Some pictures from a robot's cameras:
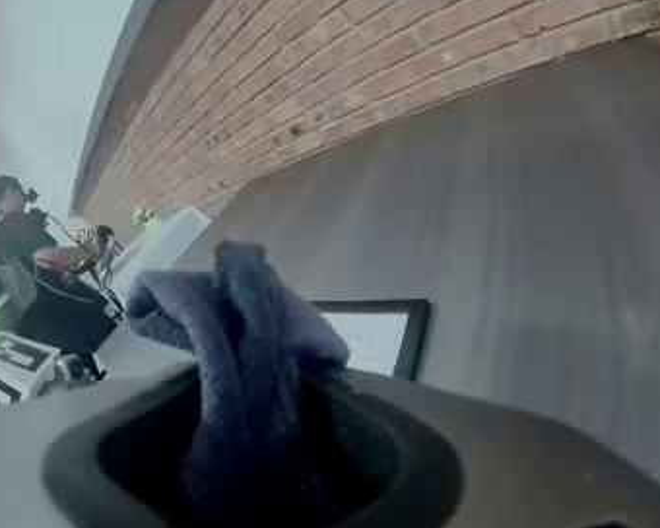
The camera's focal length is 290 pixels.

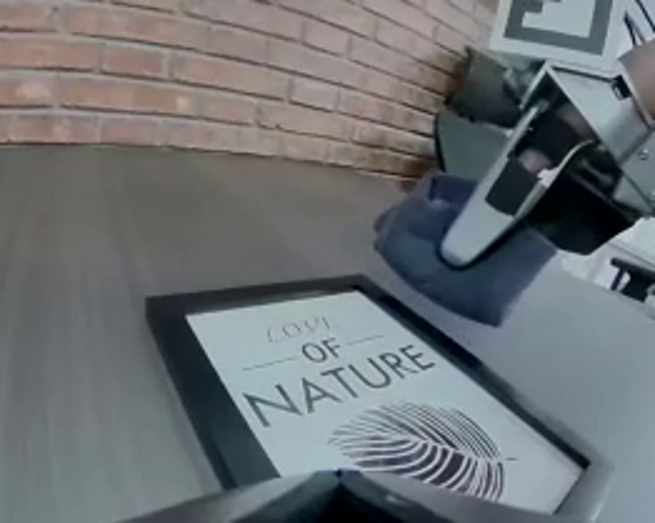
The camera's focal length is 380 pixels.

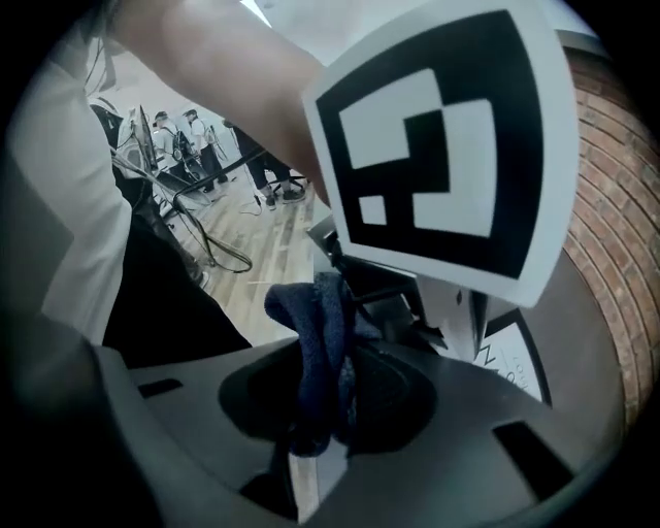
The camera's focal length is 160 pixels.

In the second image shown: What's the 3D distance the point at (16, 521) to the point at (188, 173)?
Just about 0.491 m.
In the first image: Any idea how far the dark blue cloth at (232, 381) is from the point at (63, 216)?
Somewhere around 4.522 m.
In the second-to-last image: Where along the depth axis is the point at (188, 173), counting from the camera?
That's 0.515 m.
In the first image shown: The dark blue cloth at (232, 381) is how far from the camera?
I'd estimate 0.077 m.
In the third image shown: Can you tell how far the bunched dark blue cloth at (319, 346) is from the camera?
Depth: 0.062 m.
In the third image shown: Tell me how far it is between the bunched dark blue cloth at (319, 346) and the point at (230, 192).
The distance is about 3.249 m.
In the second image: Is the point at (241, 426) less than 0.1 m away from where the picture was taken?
no
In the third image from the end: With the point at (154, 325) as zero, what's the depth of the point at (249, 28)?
The point at (249, 28) sits 0.505 m further back.
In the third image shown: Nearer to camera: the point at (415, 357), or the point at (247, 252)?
The closer one is the point at (415, 357).
